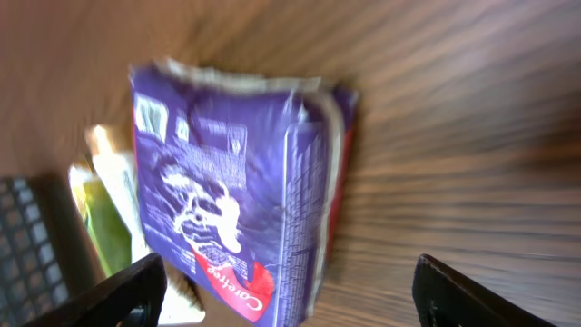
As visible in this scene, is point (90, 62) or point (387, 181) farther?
point (90, 62)

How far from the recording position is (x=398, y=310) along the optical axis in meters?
0.160

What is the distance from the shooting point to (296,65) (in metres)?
0.162

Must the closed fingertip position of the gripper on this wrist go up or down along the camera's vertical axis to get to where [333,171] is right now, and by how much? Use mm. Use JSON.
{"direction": "up", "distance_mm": 31}

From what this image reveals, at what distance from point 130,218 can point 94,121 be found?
0.161m

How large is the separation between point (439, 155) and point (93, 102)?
1.182 feet

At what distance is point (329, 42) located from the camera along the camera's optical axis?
0.147 m

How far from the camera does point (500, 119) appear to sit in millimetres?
113

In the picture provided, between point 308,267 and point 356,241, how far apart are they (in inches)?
1.53

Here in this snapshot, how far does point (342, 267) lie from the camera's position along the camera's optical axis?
17.6cm

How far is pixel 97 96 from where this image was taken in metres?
0.326

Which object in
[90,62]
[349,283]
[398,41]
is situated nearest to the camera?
[398,41]

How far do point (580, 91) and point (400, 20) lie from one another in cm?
6.8

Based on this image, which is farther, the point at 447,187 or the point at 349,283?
the point at 349,283

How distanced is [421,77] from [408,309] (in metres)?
0.119

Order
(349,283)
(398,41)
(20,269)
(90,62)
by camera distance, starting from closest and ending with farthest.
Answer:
(398,41) < (349,283) < (90,62) < (20,269)

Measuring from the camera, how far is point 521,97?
10.7cm

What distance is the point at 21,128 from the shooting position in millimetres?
569

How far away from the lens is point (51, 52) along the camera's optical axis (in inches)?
14.82

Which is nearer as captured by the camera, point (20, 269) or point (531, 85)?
point (531, 85)

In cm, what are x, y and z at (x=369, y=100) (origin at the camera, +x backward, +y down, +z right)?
(-14.2, -3.0, 3.9)

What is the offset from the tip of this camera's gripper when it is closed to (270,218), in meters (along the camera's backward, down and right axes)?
(-0.034, -0.010, -0.007)

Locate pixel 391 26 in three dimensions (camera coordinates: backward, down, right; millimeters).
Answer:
(-128, -59, 45)

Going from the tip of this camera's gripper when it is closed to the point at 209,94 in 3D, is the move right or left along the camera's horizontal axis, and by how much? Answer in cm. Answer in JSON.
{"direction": "left", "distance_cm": 3.6}

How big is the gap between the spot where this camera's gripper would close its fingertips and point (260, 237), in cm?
4.2

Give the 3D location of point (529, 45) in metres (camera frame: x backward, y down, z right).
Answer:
(-0.103, -0.041, 0.085)

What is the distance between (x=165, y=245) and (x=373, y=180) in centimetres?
13.1
